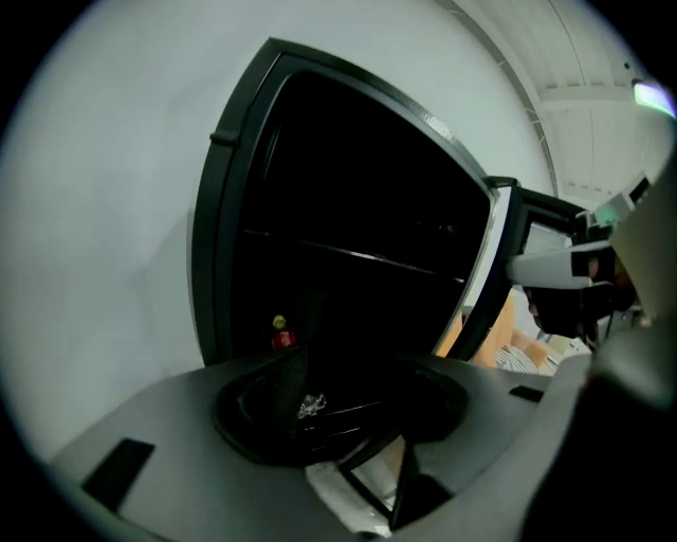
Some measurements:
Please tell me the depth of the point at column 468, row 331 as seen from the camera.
approximately 9 inches
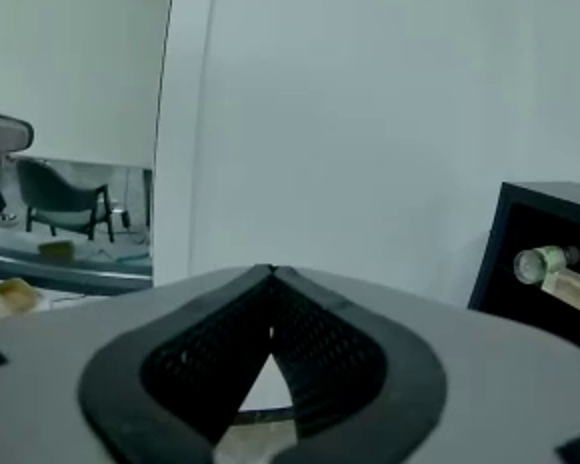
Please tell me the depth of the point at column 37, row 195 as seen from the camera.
approximately 44 inches
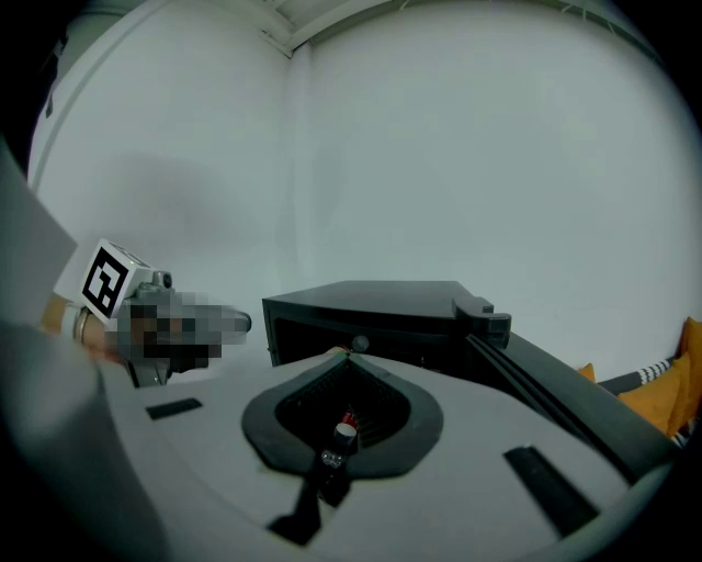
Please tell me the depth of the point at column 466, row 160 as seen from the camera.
approximately 15 inches
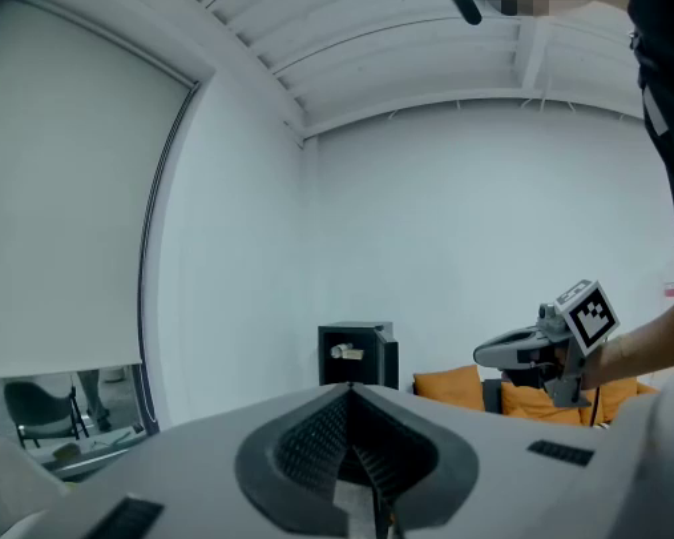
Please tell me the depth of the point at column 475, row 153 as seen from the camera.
approximately 48 inches
